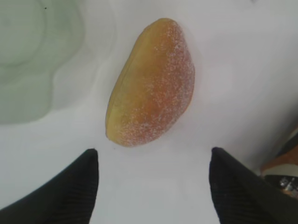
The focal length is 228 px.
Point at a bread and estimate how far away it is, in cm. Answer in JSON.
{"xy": [153, 84], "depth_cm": 17.4}
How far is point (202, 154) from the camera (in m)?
0.237
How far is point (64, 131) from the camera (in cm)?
25.7
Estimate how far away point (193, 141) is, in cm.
23.6
